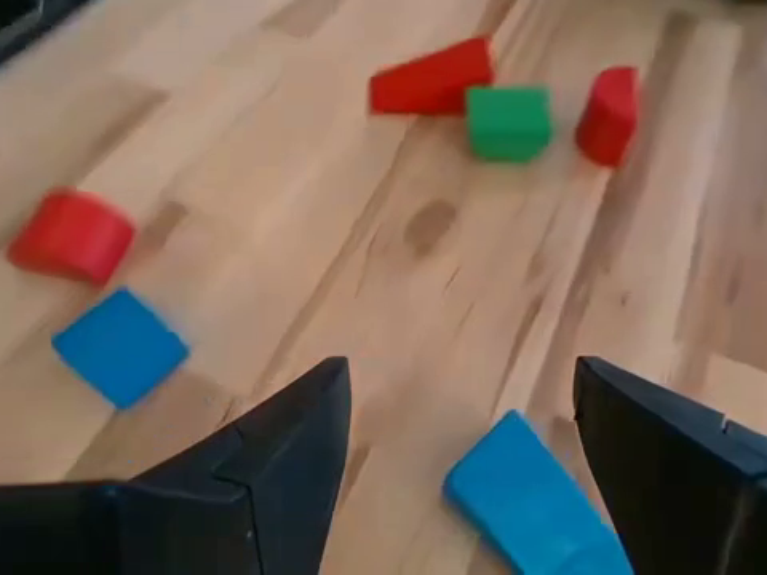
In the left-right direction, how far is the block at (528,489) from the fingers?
Should be 0.023m to the right.
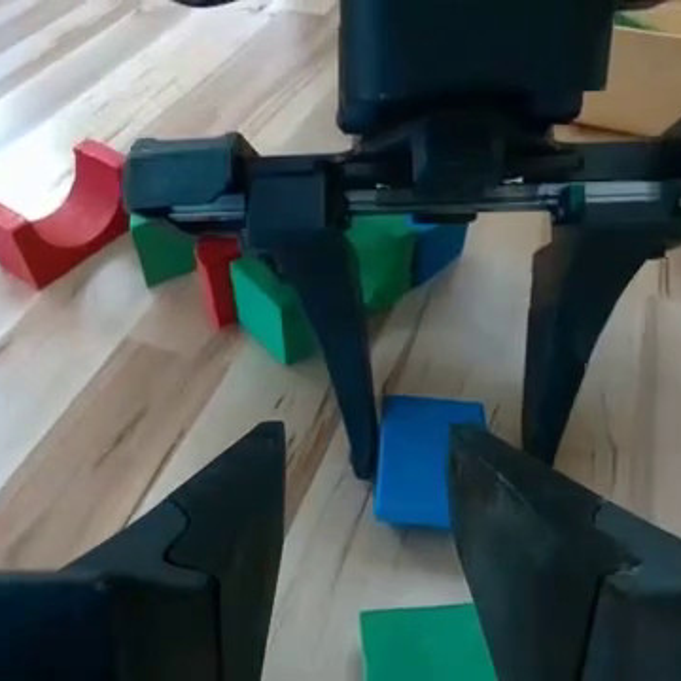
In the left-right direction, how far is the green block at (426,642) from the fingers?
Should be 0.014m to the right.
